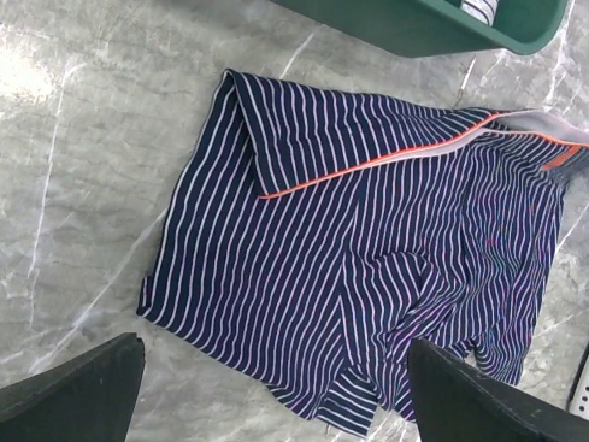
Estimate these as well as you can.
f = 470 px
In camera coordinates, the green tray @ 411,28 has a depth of 232 millimeters.
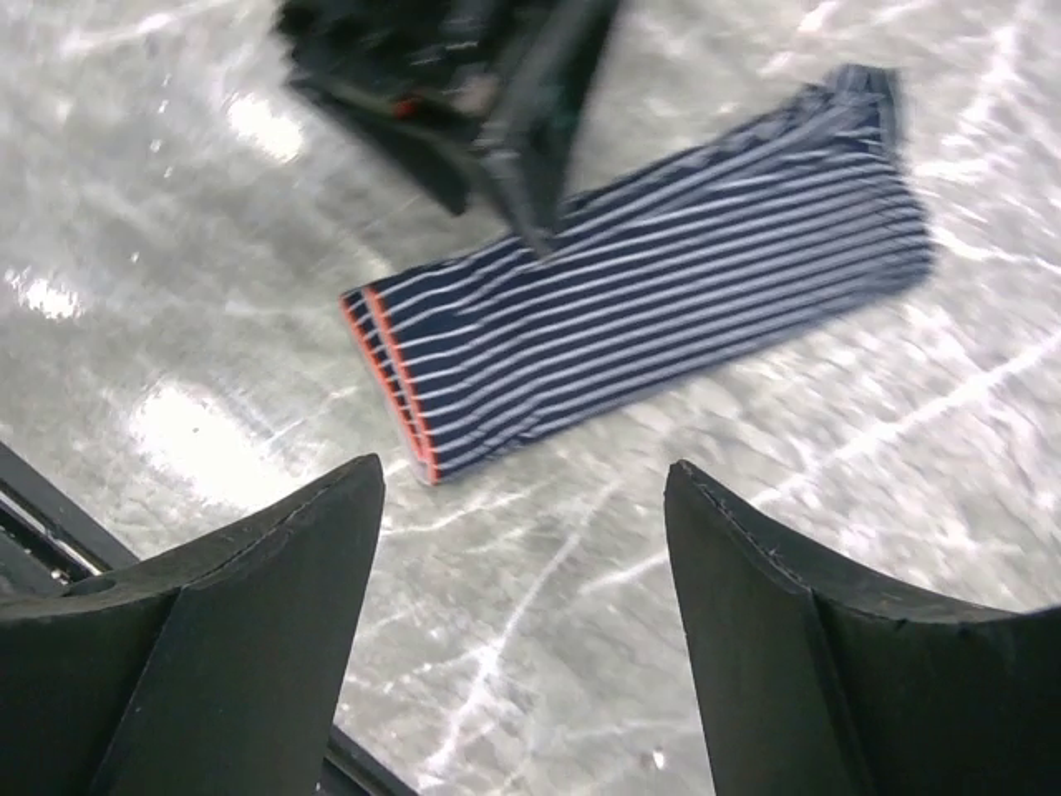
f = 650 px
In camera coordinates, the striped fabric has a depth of 279 millimeters.
